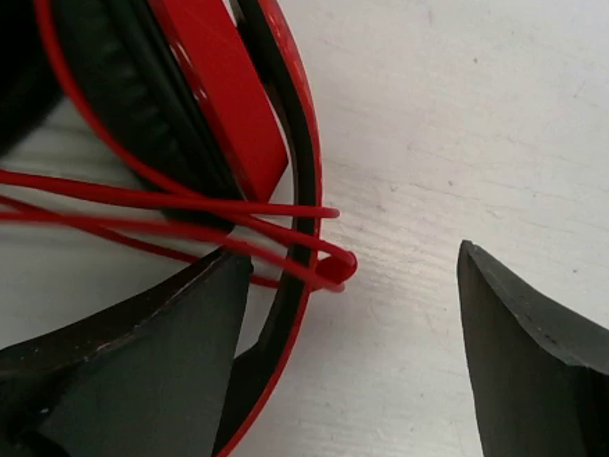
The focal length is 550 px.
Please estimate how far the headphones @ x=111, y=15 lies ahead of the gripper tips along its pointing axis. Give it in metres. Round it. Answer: 0.02 metres more.
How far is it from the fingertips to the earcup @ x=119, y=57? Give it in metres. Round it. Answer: The fingertips are 0.08 metres from the earcup @ x=119, y=57.
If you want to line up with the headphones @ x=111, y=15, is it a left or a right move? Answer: My answer: left.
